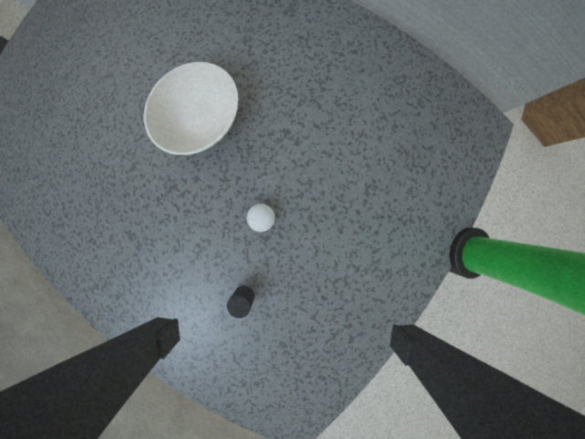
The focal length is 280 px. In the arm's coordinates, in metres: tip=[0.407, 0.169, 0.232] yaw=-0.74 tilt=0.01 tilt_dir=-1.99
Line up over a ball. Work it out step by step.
Ball: pixel (260, 218)
Spot straight below the gripper: (287, 248)
Error right in the image ≈ -0.037 m
Error up in the image ≈ 0.046 m
Image right, in the arm's axes = (cos(yaw), sin(yaw)) = (cos(-0.74), sin(-0.74)) = (0.738, -0.674)
Image up, in the arm's axes = (-sin(yaw), cos(yaw)) = (0.674, 0.738)
Move = error right × image right + error up × image up = -0.037 × (0.738, -0.674) + 0.046 × (0.674, 0.738) = (0.004, 0.059) m
New position = tip + move = (0.407, 0.169) + (0.004, 0.059) = (0.411, 0.228) m
Length of the move = √(0.004² + 0.059²) = 0.059 m
Lined up before moving (within 0.02 m)? 0.059 ≥ 0.02, so no
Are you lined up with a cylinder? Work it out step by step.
Cylinder: pixel (240, 302)
Spot straight below the gripper: (287, 248)
Error right in the image ≈ -0.060 m
Error up in the image ≈ -0.069 m
Image right, in the arm's axes = (cos(yaw), sin(yaw)) = (cos(-0.74), sin(-0.74)) = (0.738, -0.674)
Image up, in the arm's axes = (-sin(yaw), cos(yaw)) = (0.674, 0.738)
Move = error right × image right + error up × image up = -0.060 × (0.738, -0.674) + (-0.069) × (0.674, 0.738) = (-0.091, -0.010) m
New position = tip + move = (0.407, 0.169) + (-0.091, -0.010) = (0.316, 0.159) m
Length of the move = √((-0.091)² + (-0.010)²) = 0.092 m
Lined up (within 0.02 m)? 0.092 ≥ 0.02, so no
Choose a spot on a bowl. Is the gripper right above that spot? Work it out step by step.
Bowl: pixel (191, 108)
Spot straight below the gripper: (287, 248)
Error right in the image ≈ -0.162 m
Error up in the image ≈ 0.219 m
Image right, in the arm's axes = (cos(yaw), sin(yaw)) = (cos(-0.74), sin(-0.74)) = (0.738, -0.674)
Image up, in the arm's axes = (-sin(yaw), cos(yaw)) = (0.674, 0.738)
Move = error right × image right + error up × image up = -0.162 × (0.738, -0.674) + 0.219 × (0.674, 0.738) = (0.028, 0.271) m
New position = tip + move = (0.407, 0.169) + (0.028, 0.271) = (0.435, 0.440) m
Length of the move = √(0.028² + 0.271²) = 0.272 m
Lined up (within 0.02 m)? 0.272 ≥ 0.02, so no
